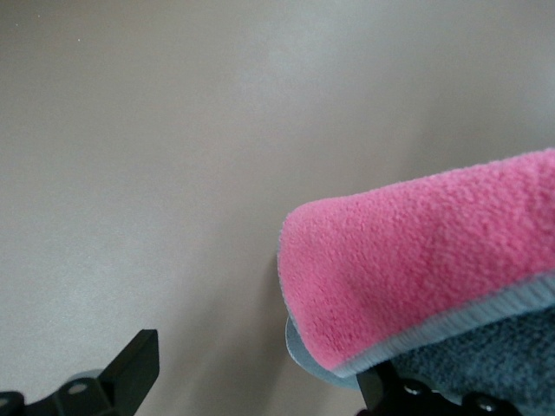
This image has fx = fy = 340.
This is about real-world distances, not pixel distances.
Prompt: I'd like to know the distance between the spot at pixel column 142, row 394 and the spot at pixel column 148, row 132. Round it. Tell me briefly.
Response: Estimated: 26 centimeters.

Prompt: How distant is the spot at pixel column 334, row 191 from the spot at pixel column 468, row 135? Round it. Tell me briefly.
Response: Close to 24 centimeters.

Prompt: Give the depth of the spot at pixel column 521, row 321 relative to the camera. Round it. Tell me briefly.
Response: About 12 centimeters.

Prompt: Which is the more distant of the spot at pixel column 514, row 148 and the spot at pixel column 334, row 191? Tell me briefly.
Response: Farther: the spot at pixel column 514, row 148

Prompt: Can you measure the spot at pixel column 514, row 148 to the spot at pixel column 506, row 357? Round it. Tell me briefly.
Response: Roughly 47 centimeters.

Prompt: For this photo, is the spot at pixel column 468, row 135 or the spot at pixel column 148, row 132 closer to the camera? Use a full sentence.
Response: The spot at pixel column 148, row 132 is the nearer one.

